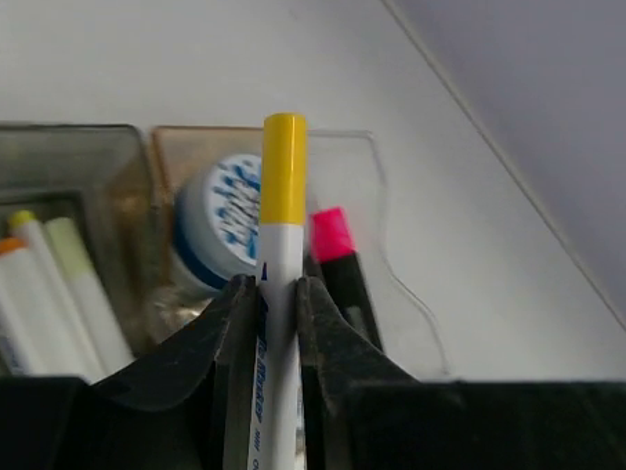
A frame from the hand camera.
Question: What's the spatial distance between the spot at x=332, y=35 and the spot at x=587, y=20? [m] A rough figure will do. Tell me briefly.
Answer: Somewhere around 0.25 metres.

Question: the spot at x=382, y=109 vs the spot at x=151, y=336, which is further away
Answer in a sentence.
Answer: I'd go with the spot at x=382, y=109.

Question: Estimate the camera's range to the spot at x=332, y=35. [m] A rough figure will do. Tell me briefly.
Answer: Estimated at 0.47 metres.

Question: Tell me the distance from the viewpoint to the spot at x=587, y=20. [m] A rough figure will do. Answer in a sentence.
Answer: I'd say 0.51 metres.

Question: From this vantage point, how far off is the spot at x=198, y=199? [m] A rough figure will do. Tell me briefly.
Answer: 0.24 metres.

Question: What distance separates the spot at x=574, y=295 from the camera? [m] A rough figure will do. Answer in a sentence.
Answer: It's 0.61 metres away.

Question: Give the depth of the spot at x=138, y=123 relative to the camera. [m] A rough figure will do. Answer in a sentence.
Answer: That's 0.31 metres.

